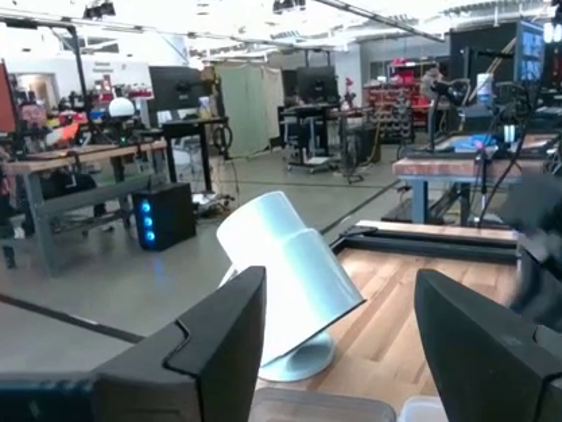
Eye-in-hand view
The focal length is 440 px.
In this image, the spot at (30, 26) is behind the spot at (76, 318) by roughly 167 centimetres.
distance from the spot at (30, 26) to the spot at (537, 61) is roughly 457 centimetres
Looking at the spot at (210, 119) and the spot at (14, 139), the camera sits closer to the spot at (14, 139).
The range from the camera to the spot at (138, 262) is 375 centimetres.
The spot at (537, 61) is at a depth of 252 centimetres.
